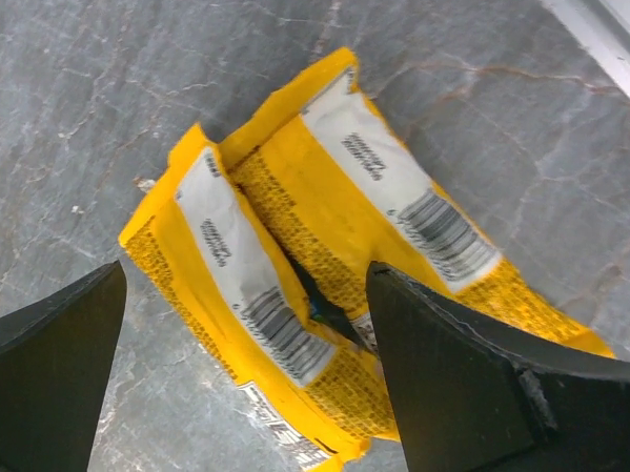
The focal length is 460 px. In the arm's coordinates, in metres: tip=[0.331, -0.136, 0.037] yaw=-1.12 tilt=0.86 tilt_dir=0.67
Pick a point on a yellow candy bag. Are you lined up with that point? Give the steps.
Yellow candy bag: at (197, 241)
Where the gripper would land if it went straight down: (244, 272)
Offset right in the image ≈ -0.017 m
Offset up in the image ≈ 0.009 m
Image right, in the arm's axes = (cos(yaw), sin(yaw)) = (cos(-1.12), sin(-1.12)) = (0.436, -0.900)
Image up, in the arm's axes = (-sin(yaw), cos(yaw)) = (0.900, 0.436)
Move = offset right × image right + offset up × image up = -0.017 × (0.436, -0.900) + 0.009 × (0.900, 0.436) = (0.001, 0.019) m
Goal = tip + move = (0.331, -0.136) + (0.001, 0.019) = (0.332, -0.117) m
Distance to move = √(0.001² + 0.019²) = 0.019 m
Lined up (within 0.02 m)? 0.019 < 0.02, so yes
